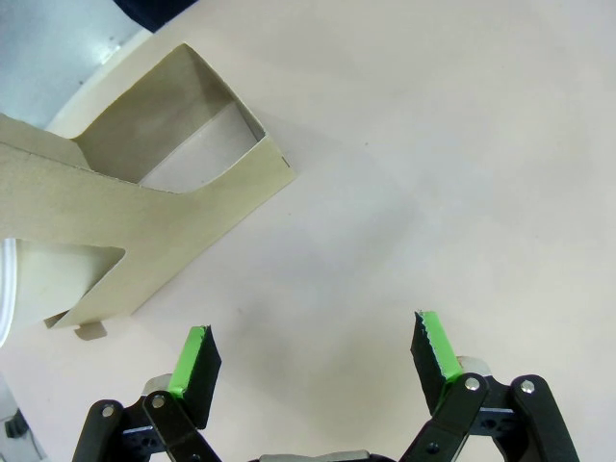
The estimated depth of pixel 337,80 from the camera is 10 inches.
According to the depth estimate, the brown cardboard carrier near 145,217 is 7 inches from the camera.
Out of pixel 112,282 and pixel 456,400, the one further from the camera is pixel 112,282.
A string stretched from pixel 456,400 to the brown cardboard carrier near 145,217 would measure 6 inches.
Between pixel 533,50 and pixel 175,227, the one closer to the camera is pixel 175,227.
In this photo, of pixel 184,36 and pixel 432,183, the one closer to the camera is pixel 432,183.
